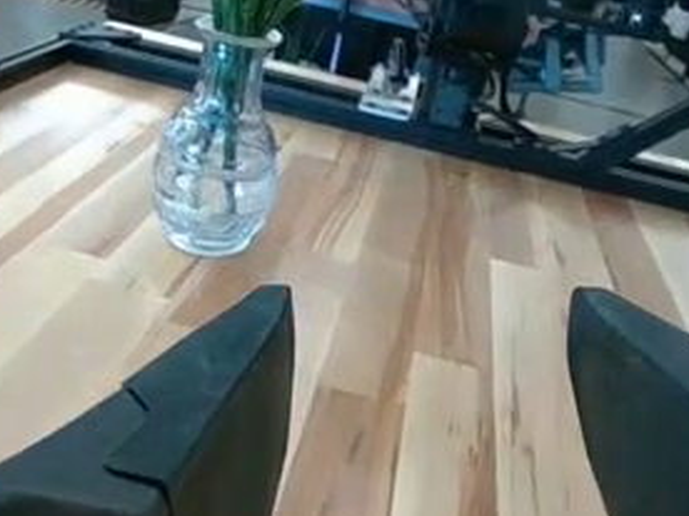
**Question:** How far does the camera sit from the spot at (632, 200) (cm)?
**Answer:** That's 74.1 cm.

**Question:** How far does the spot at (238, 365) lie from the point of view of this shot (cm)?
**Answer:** Somewhere near 8.1 cm.

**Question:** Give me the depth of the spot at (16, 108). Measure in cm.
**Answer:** About 63.4 cm from the camera.

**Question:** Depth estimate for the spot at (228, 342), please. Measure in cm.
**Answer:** The depth is 8.7 cm.

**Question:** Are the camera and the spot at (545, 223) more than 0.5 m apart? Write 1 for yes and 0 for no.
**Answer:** 1

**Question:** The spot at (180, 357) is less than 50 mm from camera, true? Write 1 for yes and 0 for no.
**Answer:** 0

